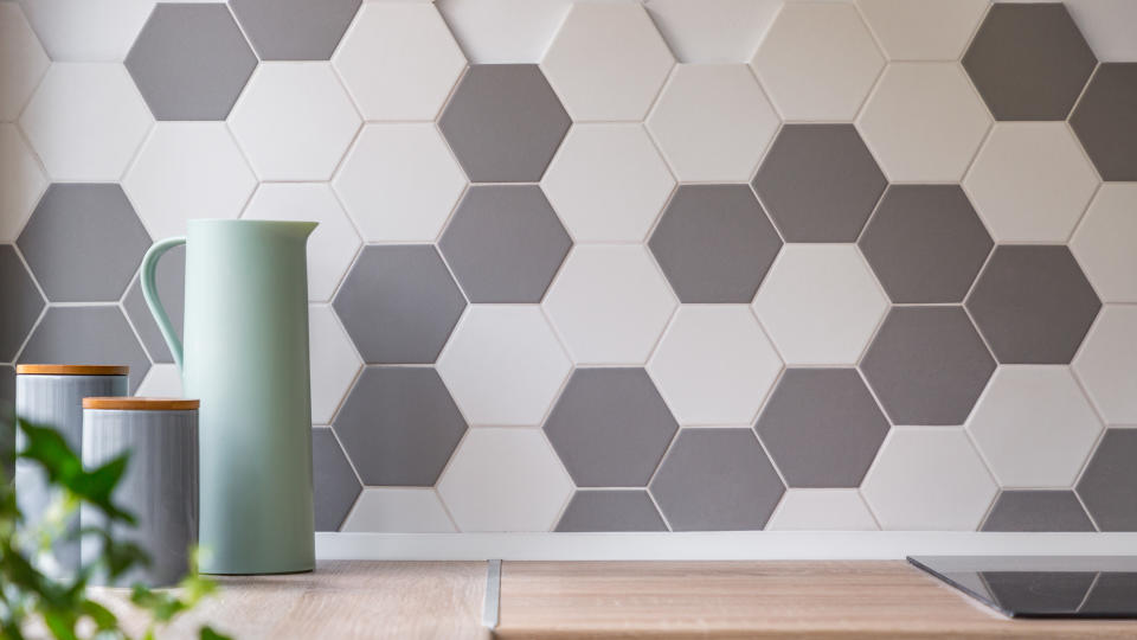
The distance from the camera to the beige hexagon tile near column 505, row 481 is 1.54 m.
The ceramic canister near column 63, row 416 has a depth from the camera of 1.37 m.
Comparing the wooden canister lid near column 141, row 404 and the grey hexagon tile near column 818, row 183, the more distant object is the grey hexagon tile.
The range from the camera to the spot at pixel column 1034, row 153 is 1.56 m.
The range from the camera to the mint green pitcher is 1.39 m.
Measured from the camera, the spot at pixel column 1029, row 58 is 1.56 m away.
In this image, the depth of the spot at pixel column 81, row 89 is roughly 1.56 m.
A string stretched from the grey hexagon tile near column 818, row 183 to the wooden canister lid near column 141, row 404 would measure 0.67 m.
